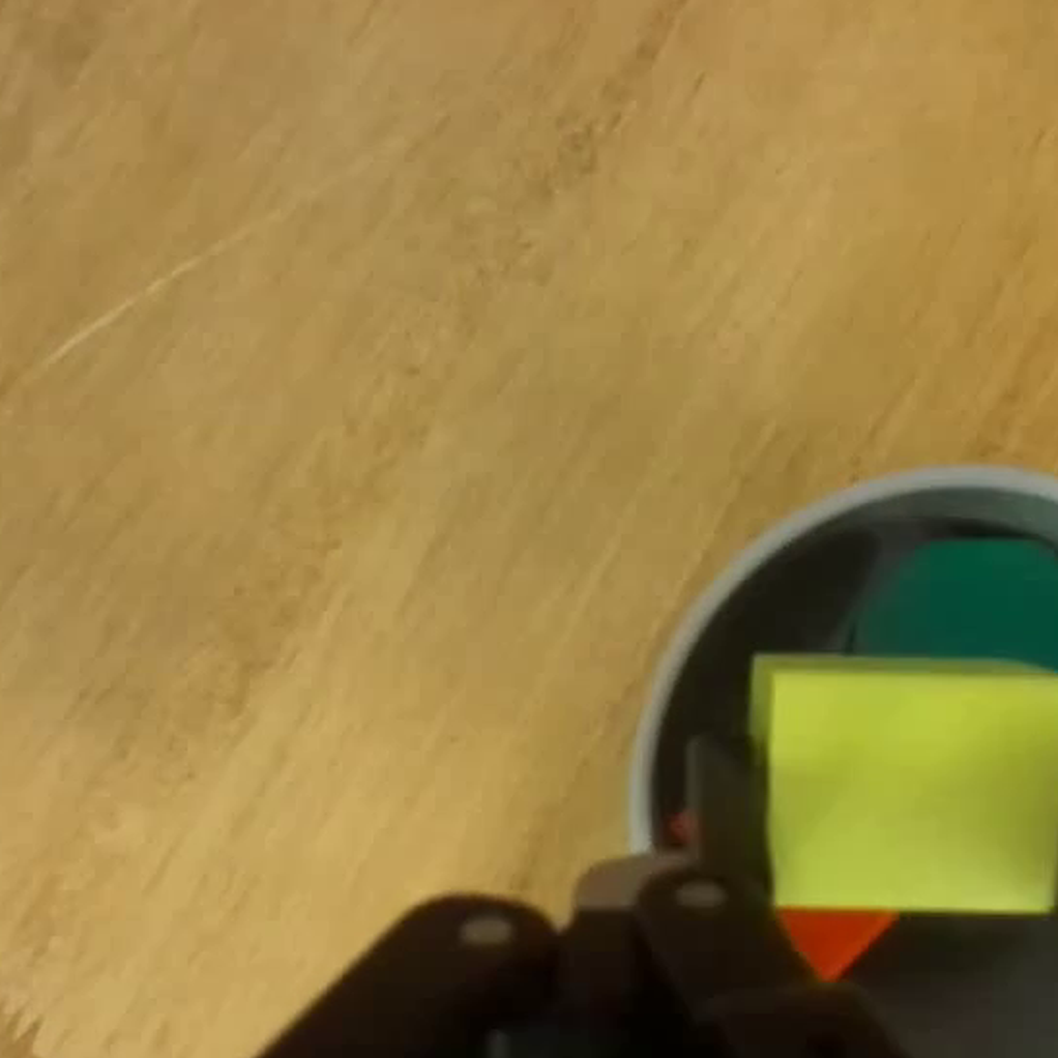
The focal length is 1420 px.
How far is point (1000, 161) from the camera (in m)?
0.24
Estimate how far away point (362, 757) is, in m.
0.23
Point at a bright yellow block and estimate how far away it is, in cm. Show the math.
Pixel: (923, 751)
Endpoints: (910, 909), (918, 660)
Span in pixels = sqrt((918 - 910)^2 + (909 - 660)^2) = 249 px
True span: about 2.9 cm
Depth = focal length * true span / span in pixels = 1420 * 2.9 / 249 = 16.5 cm
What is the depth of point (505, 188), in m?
0.23
